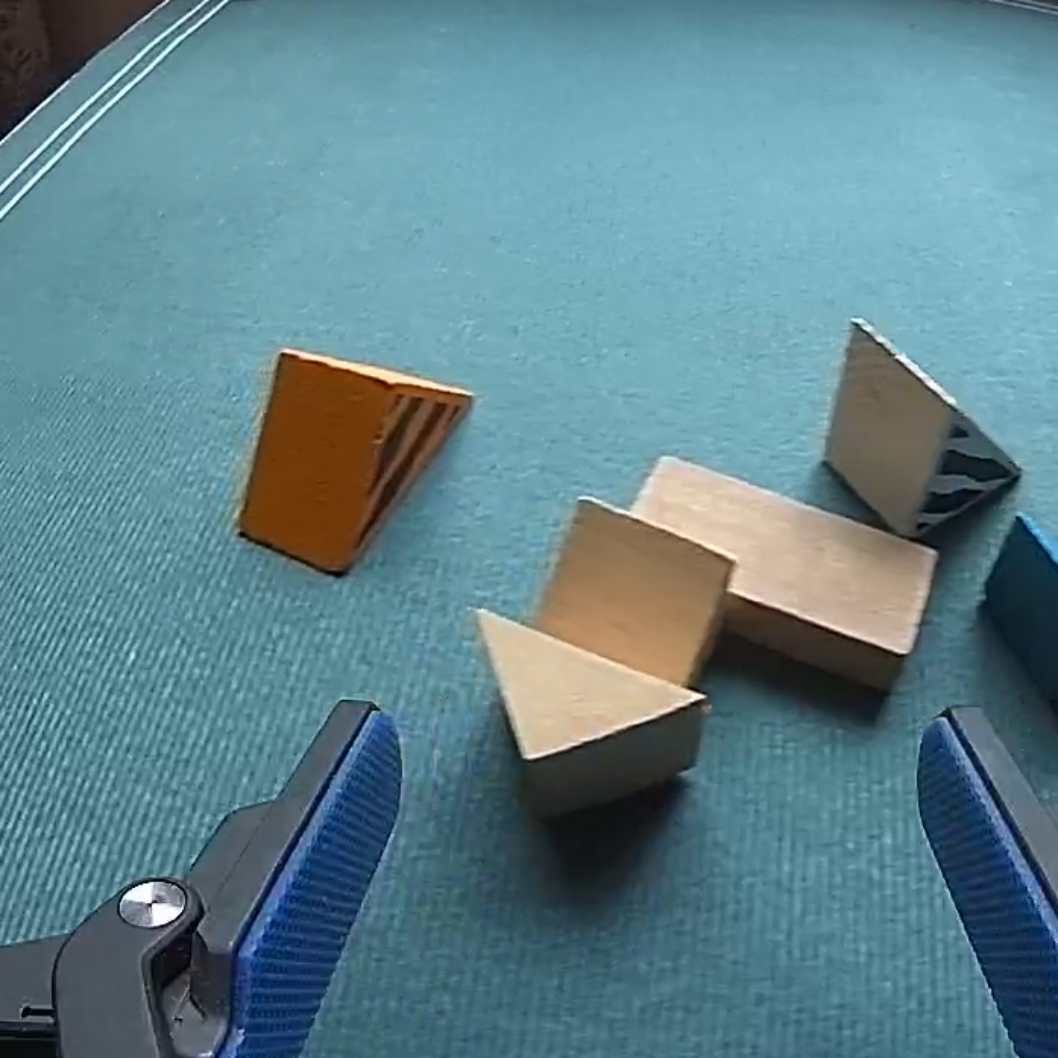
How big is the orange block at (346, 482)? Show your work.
Actual span ≈ 4.3 cm
Opposite edges: (323, 570), (377, 367)
Apparent span = sqrt((377 - 323)^2 + (570 - 367)^2) = 210 px
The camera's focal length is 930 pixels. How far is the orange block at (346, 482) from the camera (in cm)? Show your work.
Distance from the camera = focal length * actual span / apparent span = 930 * 4.3 / 210 = 19.0 cm
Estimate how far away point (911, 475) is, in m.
0.19
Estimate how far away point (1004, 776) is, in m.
0.10
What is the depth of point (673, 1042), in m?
0.13
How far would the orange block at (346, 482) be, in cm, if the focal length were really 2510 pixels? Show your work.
Distance from the camera = focal length * actual span / apparent span = 2510 * 4.3 / 210 = 51.4 cm
